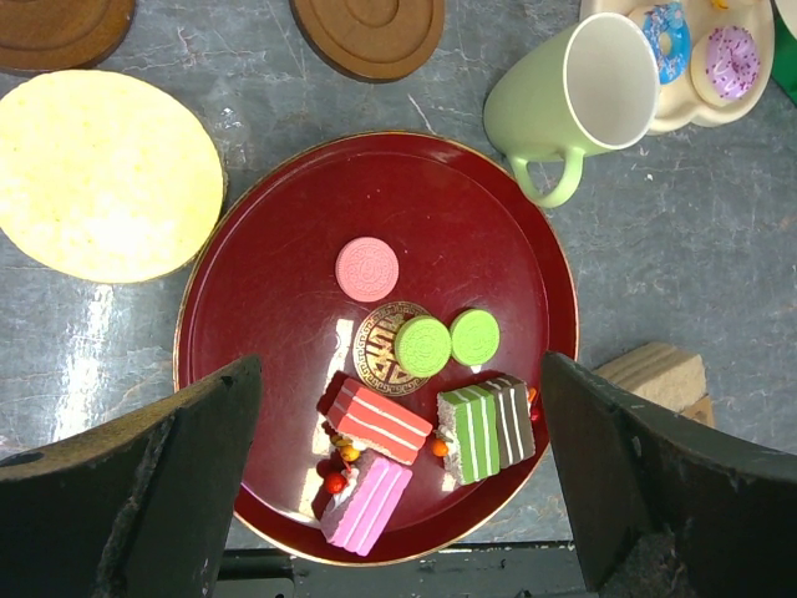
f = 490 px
**Question:** Would nudging the blue donut a little to the right in the camera's view make the gap between the blue donut and the gripper smaller or larger?
**Answer:** Larger

**Question:** With fake shallow focus locked on the nearest part of the scene, which of the yellow disc or the blue donut would look crisper?
**Answer:** The yellow disc

**Question:** If two balls were rolled at equal speed straight from the camera, one to the yellow disc and one to the blue donut, which object would be hit first, the blue donut or the yellow disc?
**Answer:** The yellow disc

**Question:** Which of the blue donut or the yellow disc survives longer if the picture is cropped downward from its top?
**Answer:** The yellow disc

**Question:** A person stands across from the camera looking straight at it. To that person, is the blue donut on the left or right side of the yellow disc?
**Answer:** Left

**Question:** Would a sideways shift to the camera's right take the gripper away from or toward the yellow disc?
**Answer:** Away from

